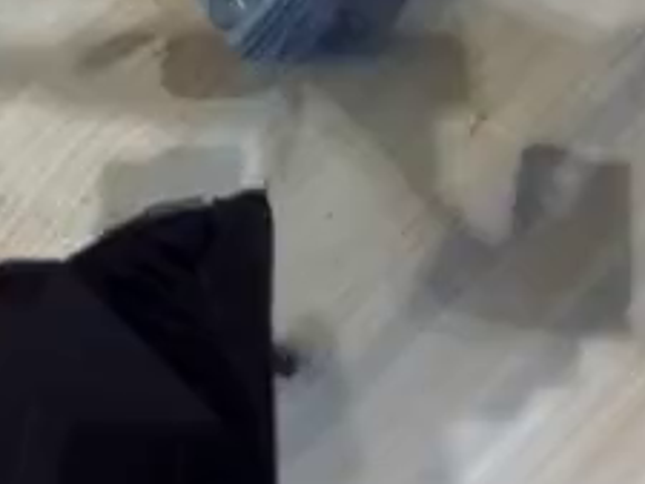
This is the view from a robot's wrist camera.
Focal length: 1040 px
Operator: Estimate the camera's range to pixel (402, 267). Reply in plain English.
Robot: Relative to the camera, pixel (402, 267) sits at a depth of 37.6 cm.
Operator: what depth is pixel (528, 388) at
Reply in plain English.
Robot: The range from the camera to pixel (528, 388) is 38.5 cm.
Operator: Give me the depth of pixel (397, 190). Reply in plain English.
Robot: Pixel (397, 190) has a depth from the camera of 37.4 cm.
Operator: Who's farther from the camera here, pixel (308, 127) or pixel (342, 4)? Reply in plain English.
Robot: Between pixel (342, 4) and pixel (308, 127), the one that lies farther from the camera is pixel (308, 127).
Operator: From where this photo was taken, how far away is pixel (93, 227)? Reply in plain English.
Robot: Measured from the camera, pixel (93, 227) is 35.8 cm away.
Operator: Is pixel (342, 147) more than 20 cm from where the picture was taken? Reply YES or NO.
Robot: YES
